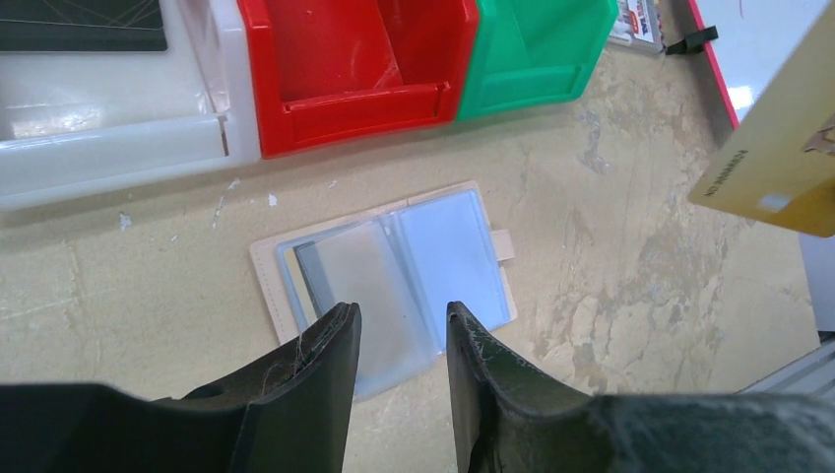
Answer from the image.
so is the red bin at (360, 61) left of the tool tip or what
(yes/no)

Yes

if the hand moves 44 cm straight ahead, does it still fall short of the red bin at (360, 61)
(yes/no)

No

I need to know whether the gold VIP card at (766, 181) is less than 9 cm from the hand's fingertips. (yes/no)

No

